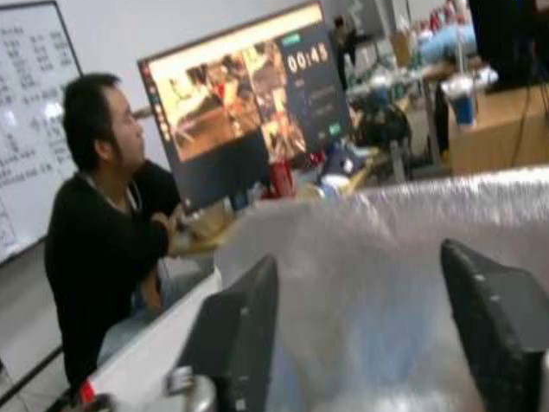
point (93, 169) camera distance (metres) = 1.46
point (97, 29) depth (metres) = 2.82
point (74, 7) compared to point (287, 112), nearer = point (287, 112)
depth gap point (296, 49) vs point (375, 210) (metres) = 1.10
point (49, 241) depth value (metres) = 1.49
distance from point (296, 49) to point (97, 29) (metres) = 1.87
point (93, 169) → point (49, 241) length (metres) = 0.24
